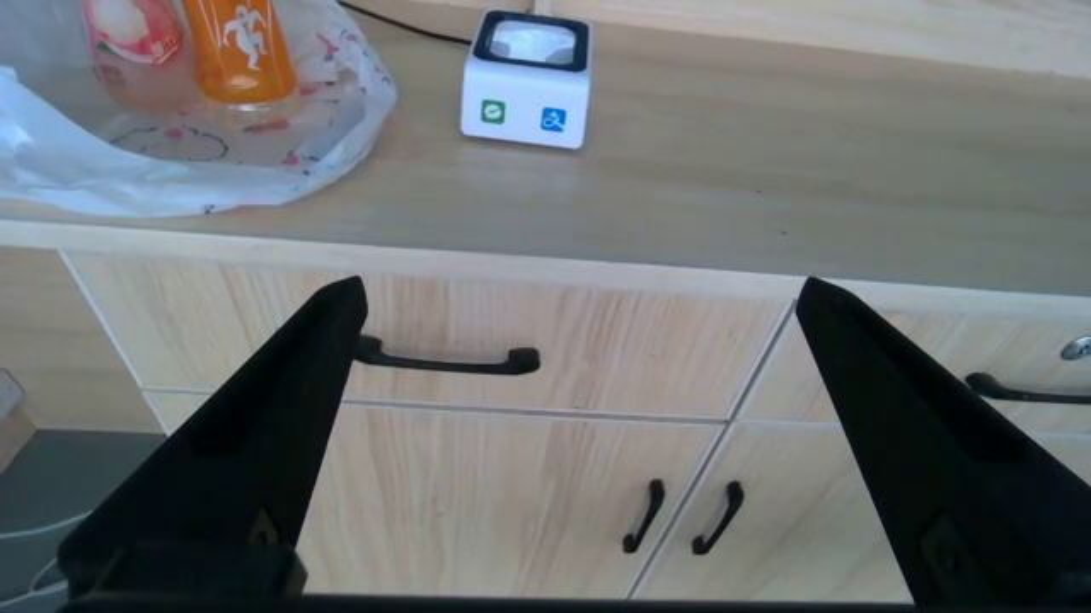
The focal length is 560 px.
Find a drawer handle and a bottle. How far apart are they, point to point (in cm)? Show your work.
Drawer handle: pixel (524, 360), depth ~ 37.7 cm
Bottle: pixel (248, 84), depth ~ 38.8 cm
Gap across the image ~ 27.6 cm
Depth gap = 38.8 - 37.7 = 1.1 cm
Distance = sqrt(gap across the image**2 + depth gap**2) = sqrt(27.6**2 + 1.1**2) = 27.6 cm
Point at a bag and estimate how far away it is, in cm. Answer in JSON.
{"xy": [99, 160], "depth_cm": 26.9}
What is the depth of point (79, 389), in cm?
111.2
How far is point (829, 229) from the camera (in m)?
0.399
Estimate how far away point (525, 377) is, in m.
0.402
